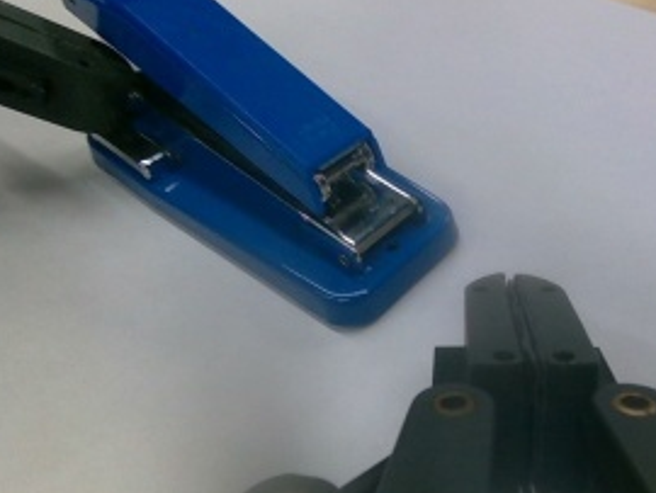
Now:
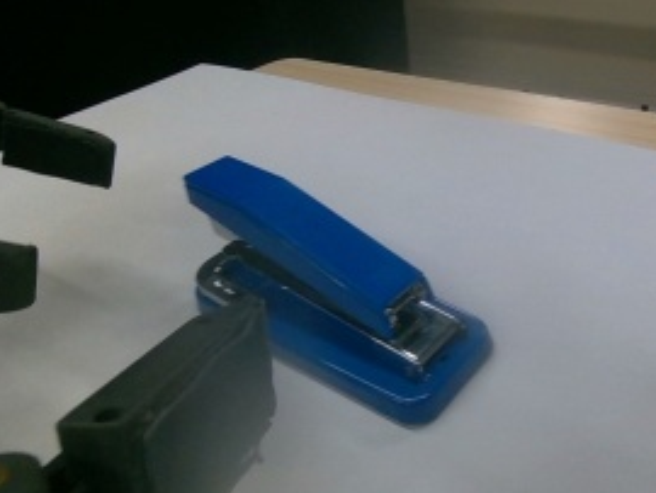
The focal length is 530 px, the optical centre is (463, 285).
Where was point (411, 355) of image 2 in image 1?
[349, 240]
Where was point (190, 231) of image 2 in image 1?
hidden
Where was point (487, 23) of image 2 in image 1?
out of view
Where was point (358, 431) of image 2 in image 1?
[277, 328]
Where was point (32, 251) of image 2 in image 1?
moved
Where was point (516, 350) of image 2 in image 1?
[485, 246]
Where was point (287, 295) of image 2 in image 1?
[199, 150]
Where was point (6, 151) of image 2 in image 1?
moved
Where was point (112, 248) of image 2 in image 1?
out of view
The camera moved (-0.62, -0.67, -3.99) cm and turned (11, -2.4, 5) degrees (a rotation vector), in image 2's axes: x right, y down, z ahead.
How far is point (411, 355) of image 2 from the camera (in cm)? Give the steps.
In image 1: (349, 240)
Lens distortion: small
Corrected for the turn = (349, 240) rotated by (-11, 2.4, -5) degrees = (373, 351)
Shift in x = 373 - 411 = -38 px
Pixels from centre = 373 - 463 = -90 px
Depth = (focal length × move right - pixels from centre × move ahead) / shift = (530 × (-0.62) - (-90) × (-3.99)) / (-38) = (-328.6 - 359.1) / (-38) = -687.7 / (-38) = 18.1 cm
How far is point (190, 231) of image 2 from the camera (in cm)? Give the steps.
In image 1: hidden, so can't triangulate
Depth by eye ≈ 28.7 cm
